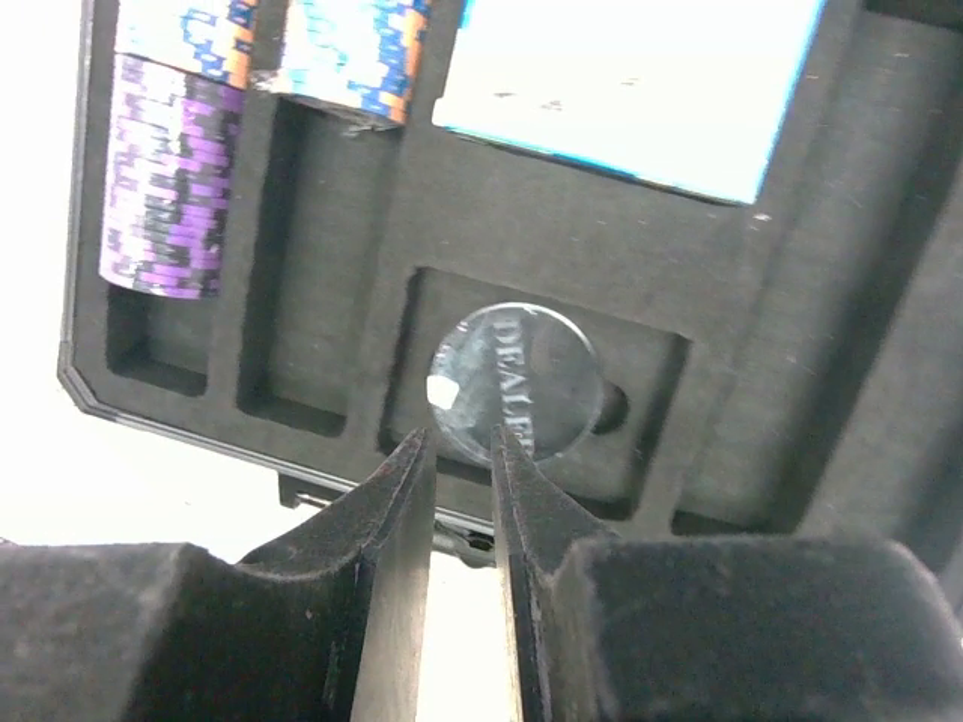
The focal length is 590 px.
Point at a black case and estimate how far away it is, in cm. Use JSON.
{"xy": [777, 337], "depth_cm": 20.0}
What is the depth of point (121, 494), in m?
0.296
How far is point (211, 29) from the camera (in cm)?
16.5
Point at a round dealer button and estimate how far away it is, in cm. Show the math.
Position in the image: (516, 367)
Opposite edges: (432, 411), (594, 357)
Size in pixels = sqrt((594 - 432)^2 + (411 - 357)^2) = 171 px
True size: about 5.9 cm
Distance = focal length * true size / size in pixels = 590 * 5.9 / 171 = 20.4 cm
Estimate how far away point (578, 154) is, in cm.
16.4
